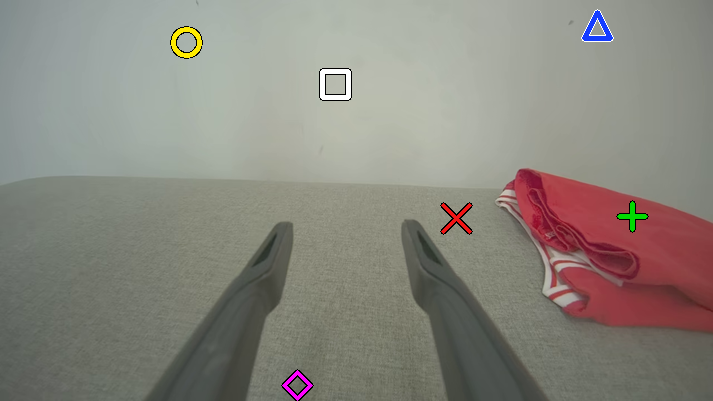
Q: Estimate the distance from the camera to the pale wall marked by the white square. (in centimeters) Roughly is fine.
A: The camera is 45 cm from the pale wall marked by the white square.
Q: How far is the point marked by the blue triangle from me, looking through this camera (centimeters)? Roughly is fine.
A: Approximately 36 cm.
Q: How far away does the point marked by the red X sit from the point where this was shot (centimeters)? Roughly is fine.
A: Around 28 cm.
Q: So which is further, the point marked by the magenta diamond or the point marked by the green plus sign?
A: the point marked by the green plus sign
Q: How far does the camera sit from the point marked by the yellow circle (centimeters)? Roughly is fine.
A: Approximately 45 cm.
